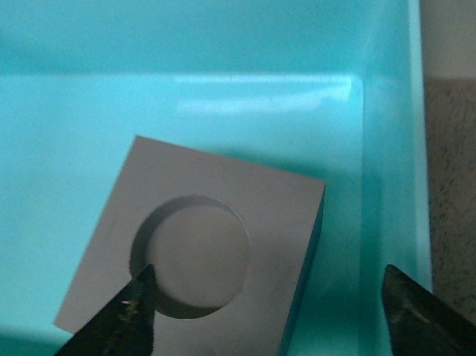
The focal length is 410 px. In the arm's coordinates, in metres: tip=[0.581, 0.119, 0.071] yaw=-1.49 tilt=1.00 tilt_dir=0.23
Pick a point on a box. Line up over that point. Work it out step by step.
Box: pixel (266, 50)
Where the gripper would land: (283, 313)
Gap right in the image: about -0.006 m
Gap up in the image: about 0.169 m
Image right, in the arm's axes = (cos(yaw), sin(yaw)) = (cos(-1.49), sin(-1.49)) = (0.081, -0.997)
Image up, in the arm's axes = (-sin(yaw), cos(yaw)) = (0.997, 0.081)
Move = gap right * image right + gap up * image up = -0.006 * (0.081, -0.997) + 0.169 * (0.997, 0.081) = (0.168, 0.020) m
New position = tip + move = (0.581, 0.119) + (0.168, 0.020) = (0.749, 0.139) m
Distance to move = sqrt(0.168^2 + 0.020^2) = 0.169 m
Lined up already (within 0.02 m)? 0.169 >= 0.02, so no
